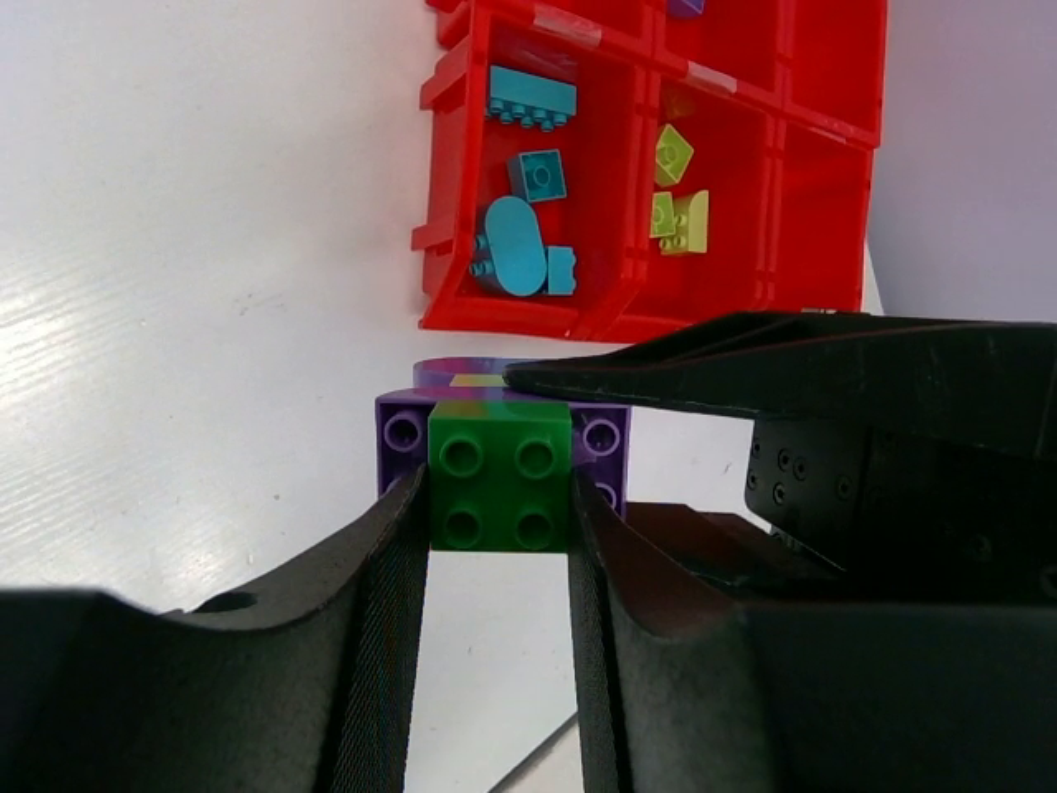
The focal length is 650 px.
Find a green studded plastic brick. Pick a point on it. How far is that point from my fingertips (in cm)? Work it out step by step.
Where the fingertips would meet: pixel (500, 477), depth ≈ 14.9 cm
Green studded plastic brick: pixel (501, 455), depth ≈ 13.8 cm
Ahead = object depth − fingertip depth = 13.8 − 14.9 = -1.1 cm
Right of the fingertips ≈ 0.1 cm
Down from the fingertips ≈ -0.6 cm
Straight-line distance = √(ahead² + right² + down²) = √((-1.1)² + 0.1² + (-0.6)²) = 1.3 cm
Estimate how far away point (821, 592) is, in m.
0.13
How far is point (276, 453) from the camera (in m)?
0.38
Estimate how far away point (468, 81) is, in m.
0.34
